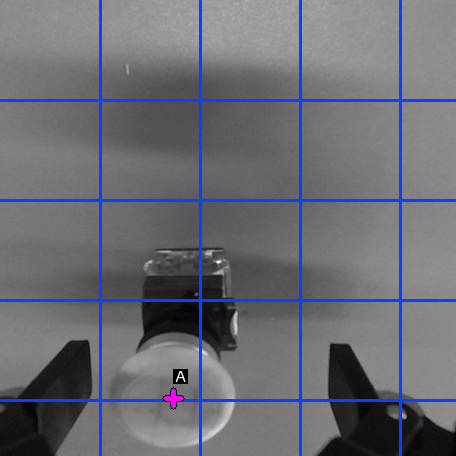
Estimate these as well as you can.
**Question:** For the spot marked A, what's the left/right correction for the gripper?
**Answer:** The left/right gap between the gripper fingers and the spot marked A measures 0.4 inches to the left.

